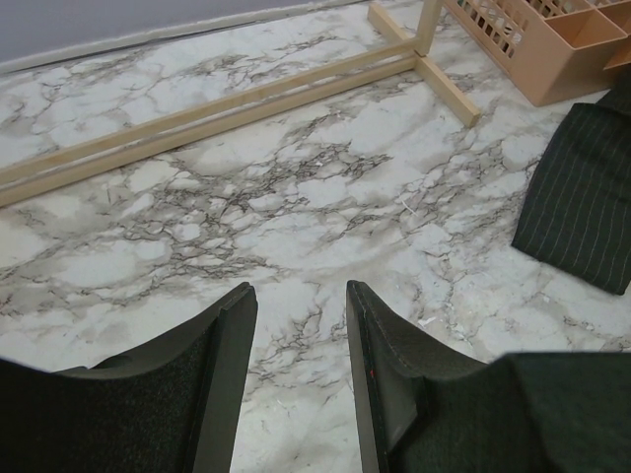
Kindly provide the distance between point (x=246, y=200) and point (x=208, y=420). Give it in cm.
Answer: 37.7 centimeters
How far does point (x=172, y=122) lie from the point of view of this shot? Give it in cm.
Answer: 45.1 centimeters
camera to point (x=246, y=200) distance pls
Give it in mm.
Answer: 445 millimeters
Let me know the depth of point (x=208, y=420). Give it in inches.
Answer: 3.3 inches
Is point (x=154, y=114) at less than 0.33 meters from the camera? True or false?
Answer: false
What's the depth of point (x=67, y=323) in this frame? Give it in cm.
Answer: 37.2 centimeters
